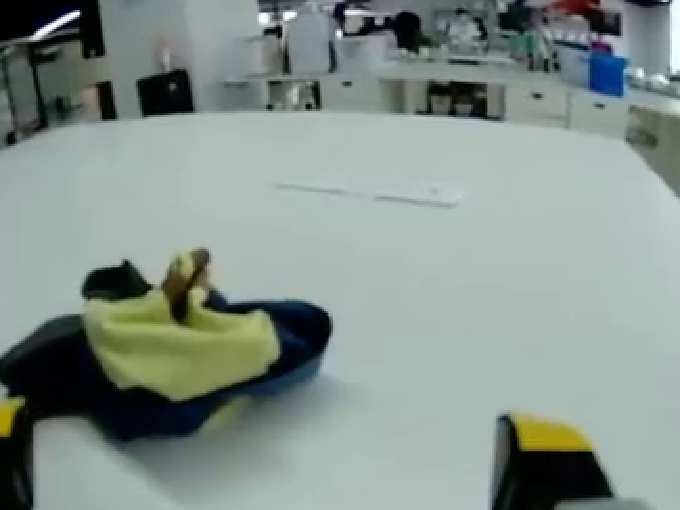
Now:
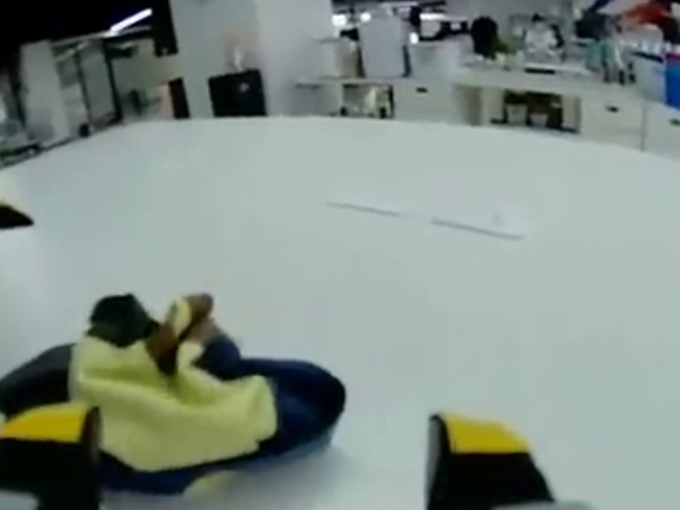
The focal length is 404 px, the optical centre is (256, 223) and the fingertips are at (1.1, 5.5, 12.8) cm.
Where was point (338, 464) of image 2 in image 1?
[332, 385]
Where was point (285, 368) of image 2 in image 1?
[275, 306]
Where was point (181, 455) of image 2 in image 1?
[207, 381]
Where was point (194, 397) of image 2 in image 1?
[214, 328]
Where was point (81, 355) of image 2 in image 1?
[100, 309]
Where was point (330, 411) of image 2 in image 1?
[318, 341]
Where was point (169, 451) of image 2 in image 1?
[197, 378]
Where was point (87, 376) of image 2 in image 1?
[113, 323]
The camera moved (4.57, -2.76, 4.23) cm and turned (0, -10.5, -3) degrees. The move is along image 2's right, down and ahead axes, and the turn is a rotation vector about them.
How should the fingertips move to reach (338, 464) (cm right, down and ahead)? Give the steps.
Match in image 1: (332, 385)
Lens distortion: too large to triangulate
Depth by eye ≈ 20.2 cm
Right of the camera ≈ 4.8 cm
Down from the camera ≈ 14.1 cm
From the fingertips = (right, down, depth) − fingertips = (4.8, 14.1, 20.2) − (1.1, 5.5, 12.8) = (3.7, 8.6, 7.4) cm
If I closed now, would that point be between the fingertips? no
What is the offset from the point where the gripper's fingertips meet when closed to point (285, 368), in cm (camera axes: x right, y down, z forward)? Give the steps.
Match in image 1: (275, 306)
Lens distortion: small
Without the rotation = (275, 306) rotated by (0, 10.5, 3) degrees = (346, 311)
Parallax in x = 346 − 285 = 61 px
Pixels from centre = 346 − 256 = 90 px
Depth = (focal length × move right − pixels from centre × move ahead) ÷ parallax = (404 × 4.57 − 90 × 4.23) ÷ 61 = (1846.28 − 380.7) ÷ 61 = 1465.58 ÷ 61 = 24.0 cm
Right of the camera ≈ 1.9 cm
Down from the camera ≈ 9.1 cm
From the fingertips = (right, down, depth) − fingertips = (1.9, 9.1, 24.0) − (1.1, 5.5, 12.8) = (0.8, 3.6, 11.2) cm
If I closed now, would that point be between the fingertips? no
